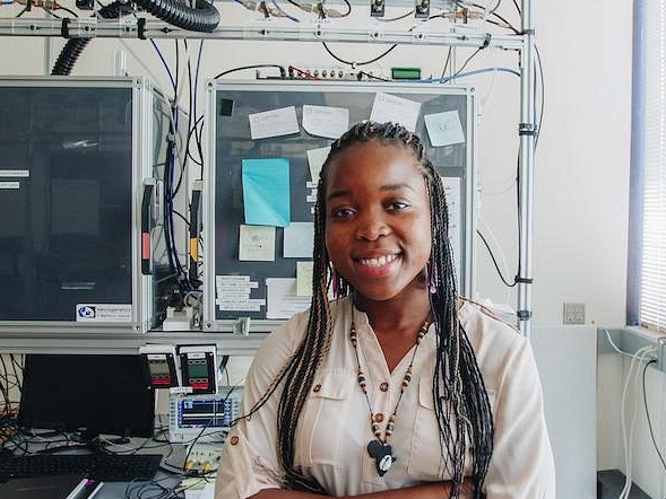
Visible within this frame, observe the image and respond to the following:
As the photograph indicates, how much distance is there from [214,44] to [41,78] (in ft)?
4.33

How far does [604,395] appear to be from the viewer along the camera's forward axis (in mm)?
2785

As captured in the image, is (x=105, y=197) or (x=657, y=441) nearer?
(x=105, y=197)

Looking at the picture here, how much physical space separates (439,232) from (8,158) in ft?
4.17

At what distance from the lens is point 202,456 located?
1937 millimetres

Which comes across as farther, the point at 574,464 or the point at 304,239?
the point at 574,464

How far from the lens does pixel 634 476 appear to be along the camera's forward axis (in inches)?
105

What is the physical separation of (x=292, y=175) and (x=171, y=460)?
1143mm

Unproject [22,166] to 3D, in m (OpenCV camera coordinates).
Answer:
(-0.87, -0.23, 1.60)

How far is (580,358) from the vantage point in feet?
8.79

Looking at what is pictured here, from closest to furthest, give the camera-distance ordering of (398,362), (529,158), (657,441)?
(398,362) → (529,158) → (657,441)

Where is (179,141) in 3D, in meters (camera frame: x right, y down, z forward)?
(-0.58, -0.41, 2.11)

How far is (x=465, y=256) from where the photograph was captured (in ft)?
5.18

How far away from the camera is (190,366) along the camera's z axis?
64.0 inches

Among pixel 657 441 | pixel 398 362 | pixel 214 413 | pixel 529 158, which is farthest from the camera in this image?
pixel 657 441

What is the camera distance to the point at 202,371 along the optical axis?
1.63 metres

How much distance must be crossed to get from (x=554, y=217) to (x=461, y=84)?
151 centimetres

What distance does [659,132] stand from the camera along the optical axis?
8.64 ft

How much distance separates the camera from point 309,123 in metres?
1.59

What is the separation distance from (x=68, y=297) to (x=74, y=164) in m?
0.38

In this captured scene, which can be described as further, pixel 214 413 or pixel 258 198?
pixel 214 413

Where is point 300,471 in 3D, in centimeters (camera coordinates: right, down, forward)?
(-5, 37, 91)

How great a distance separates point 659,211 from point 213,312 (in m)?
2.30
